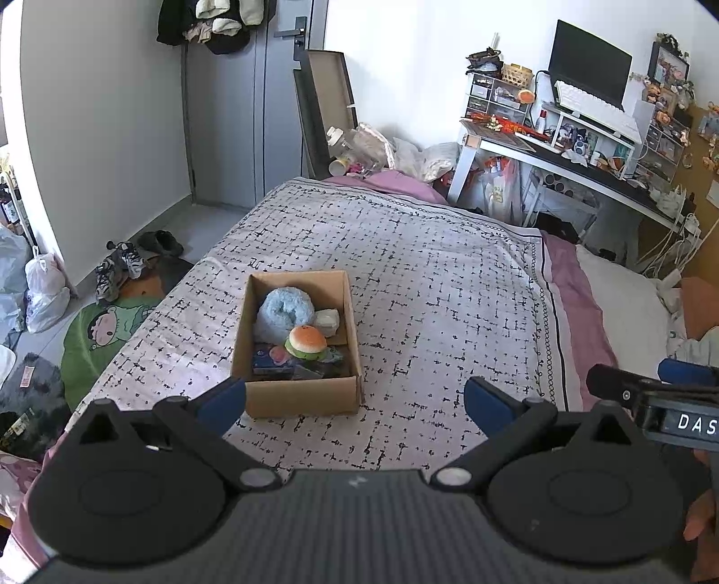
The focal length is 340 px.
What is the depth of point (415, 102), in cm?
115.0
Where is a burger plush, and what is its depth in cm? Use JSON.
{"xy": [305, 343], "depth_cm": 42.9}
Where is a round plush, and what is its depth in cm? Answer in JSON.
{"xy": [286, 309], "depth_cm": 46.9}
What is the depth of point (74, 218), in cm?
98.9
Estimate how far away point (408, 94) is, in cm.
113.7
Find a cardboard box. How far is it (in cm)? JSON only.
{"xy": [328, 289], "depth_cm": 51.7}
